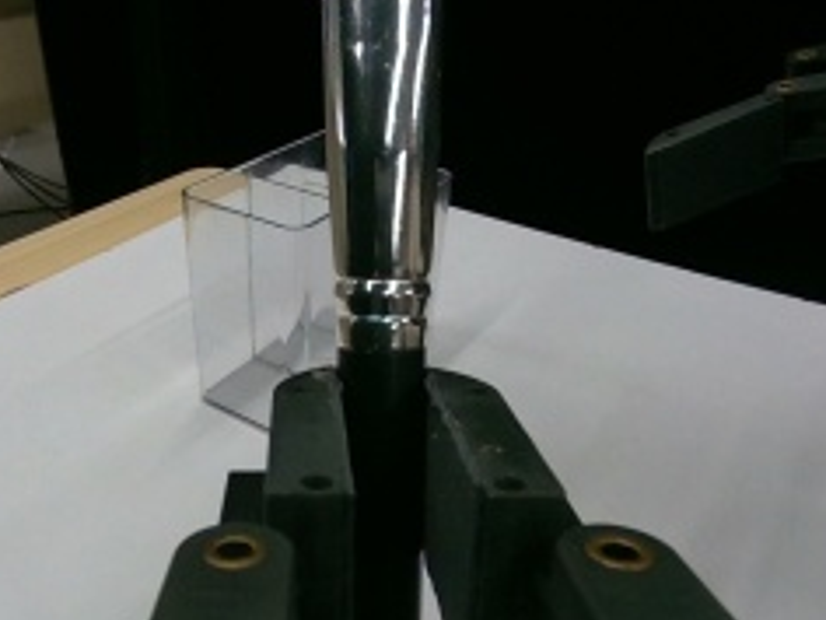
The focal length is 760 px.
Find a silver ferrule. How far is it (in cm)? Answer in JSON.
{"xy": [383, 61], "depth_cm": 7.8}
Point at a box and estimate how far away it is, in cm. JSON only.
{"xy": [260, 239], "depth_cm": 28.5}
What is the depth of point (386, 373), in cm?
8.4
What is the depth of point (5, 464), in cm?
31.4
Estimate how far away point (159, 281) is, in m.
0.45
